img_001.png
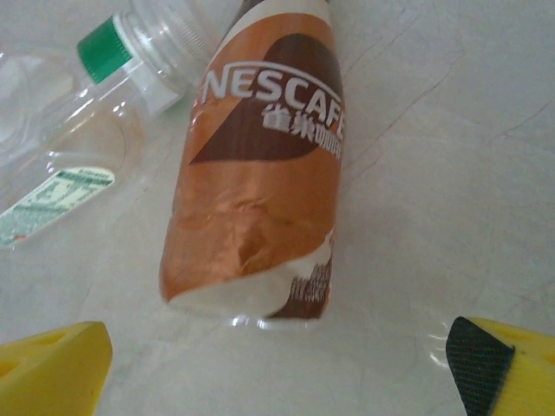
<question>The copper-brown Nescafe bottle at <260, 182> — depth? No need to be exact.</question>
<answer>Looks like 94 millimetres.</answer>
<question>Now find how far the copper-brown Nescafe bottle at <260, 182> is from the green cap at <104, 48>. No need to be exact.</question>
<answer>Straight line: 87 millimetres.</answer>
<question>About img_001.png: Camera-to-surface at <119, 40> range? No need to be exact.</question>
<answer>126 millimetres or so.</answer>
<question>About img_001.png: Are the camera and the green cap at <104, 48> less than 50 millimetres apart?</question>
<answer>Nope</answer>
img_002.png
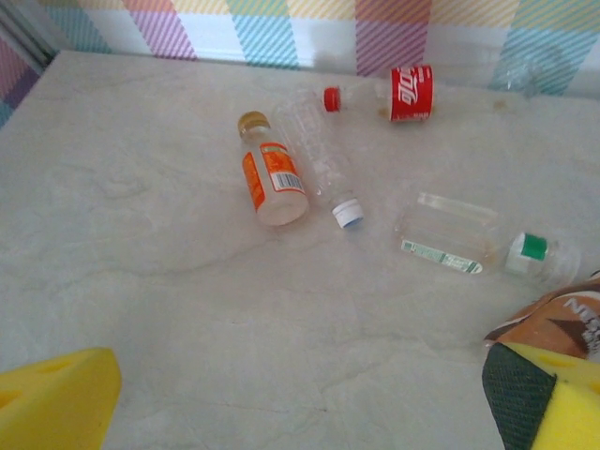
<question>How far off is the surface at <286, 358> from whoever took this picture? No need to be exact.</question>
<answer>Looks like 372 millimetres.</answer>
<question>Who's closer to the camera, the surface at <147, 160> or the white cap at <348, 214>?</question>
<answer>Going with the white cap at <348, 214>.</answer>
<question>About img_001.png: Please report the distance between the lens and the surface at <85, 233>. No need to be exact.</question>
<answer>It's roughly 184 millimetres from the lens.</answer>
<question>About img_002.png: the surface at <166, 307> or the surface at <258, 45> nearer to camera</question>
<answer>The closer one is the surface at <166, 307>.</answer>
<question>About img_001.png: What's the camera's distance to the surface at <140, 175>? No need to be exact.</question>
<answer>177 millimetres or so.</answer>
